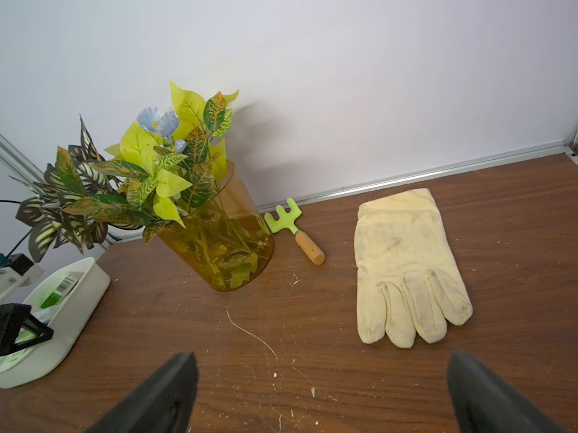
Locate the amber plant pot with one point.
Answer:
[220,255]

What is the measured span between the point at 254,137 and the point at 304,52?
17.7 cm

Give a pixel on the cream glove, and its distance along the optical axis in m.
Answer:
(406,264), 0.370 m

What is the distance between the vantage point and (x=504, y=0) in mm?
349

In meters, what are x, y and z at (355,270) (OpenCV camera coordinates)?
(0.105, 0.078, 0.418)

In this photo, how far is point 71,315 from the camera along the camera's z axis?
1.934ft

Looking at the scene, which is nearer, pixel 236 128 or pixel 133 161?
pixel 133 161

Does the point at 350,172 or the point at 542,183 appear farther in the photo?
the point at 350,172

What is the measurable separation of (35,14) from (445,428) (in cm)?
80.5

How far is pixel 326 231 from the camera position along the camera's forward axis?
20.30 inches

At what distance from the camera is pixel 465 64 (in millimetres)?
401

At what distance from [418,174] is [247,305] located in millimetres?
393

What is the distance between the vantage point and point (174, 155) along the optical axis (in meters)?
0.339

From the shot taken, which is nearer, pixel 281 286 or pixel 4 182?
pixel 281 286

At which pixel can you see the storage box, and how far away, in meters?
(76, 306), 0.605 meters

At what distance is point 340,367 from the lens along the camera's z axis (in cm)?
32.8

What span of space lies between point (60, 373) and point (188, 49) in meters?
0.614

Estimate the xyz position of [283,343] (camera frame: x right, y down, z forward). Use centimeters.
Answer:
(-0.6, 16.7, 38.7)

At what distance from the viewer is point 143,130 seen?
0.419 meters

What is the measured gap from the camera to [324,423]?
29.5cm
